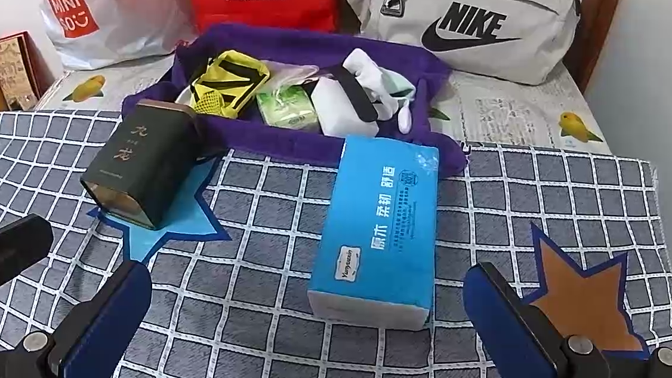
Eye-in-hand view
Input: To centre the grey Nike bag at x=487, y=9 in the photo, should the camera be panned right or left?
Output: Right
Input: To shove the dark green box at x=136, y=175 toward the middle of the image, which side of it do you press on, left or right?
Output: Left
